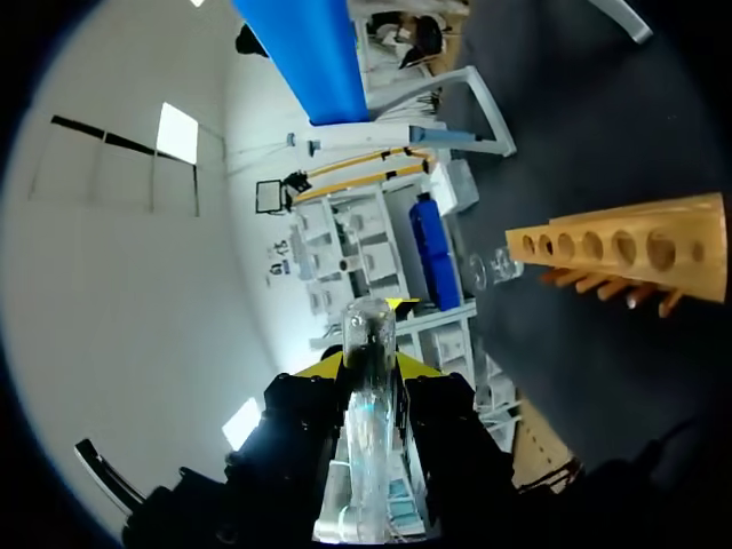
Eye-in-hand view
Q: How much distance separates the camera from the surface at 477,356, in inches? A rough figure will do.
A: 81 in.
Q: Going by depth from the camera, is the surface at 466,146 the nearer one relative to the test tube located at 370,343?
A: No.
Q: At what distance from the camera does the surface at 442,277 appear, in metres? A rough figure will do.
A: 1.79 m.
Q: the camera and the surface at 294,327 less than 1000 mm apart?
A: No.
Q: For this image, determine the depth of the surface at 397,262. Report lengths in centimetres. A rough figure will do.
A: 182 cm.
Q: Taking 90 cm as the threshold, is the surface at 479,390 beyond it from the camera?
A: Yes.
